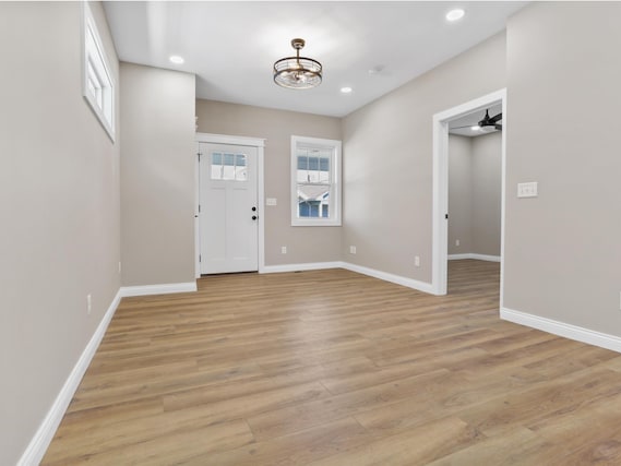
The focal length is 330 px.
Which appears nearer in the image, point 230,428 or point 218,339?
point 230,428

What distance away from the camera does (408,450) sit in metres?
1.30

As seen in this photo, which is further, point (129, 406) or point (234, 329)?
point (234, 329)

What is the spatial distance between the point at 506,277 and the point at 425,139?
75.8 inches

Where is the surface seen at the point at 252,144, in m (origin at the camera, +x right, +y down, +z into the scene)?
(-0.92, -1.41, 5.31)

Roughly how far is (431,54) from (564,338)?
3.00 m

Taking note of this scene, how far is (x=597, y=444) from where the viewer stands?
4.37 ft

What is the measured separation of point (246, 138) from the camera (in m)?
5.26

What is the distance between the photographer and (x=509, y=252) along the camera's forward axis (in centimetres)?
296

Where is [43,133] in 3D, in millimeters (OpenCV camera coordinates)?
(-1074, -399, 1341)

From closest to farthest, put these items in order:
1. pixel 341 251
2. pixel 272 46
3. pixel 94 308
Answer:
1. pixel 94 308
2. pixel 272 46
3. pixel 341 251

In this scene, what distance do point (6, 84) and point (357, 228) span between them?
4.84m

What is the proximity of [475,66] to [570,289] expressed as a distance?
2335 mm

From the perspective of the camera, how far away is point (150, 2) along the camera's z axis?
275 centimetres

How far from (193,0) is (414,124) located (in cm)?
279

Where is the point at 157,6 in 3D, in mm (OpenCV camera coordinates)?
(-1282, -1903, 2795)

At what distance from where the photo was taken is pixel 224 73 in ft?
13.4

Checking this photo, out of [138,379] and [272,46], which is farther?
[272,46]

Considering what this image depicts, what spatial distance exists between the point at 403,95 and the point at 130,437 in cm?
452

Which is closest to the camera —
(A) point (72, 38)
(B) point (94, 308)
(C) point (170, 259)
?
(A) point (72, 38)

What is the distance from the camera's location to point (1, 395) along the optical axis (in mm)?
1000

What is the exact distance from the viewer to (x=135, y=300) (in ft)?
12.1

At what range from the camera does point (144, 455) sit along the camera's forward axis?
4.14ft
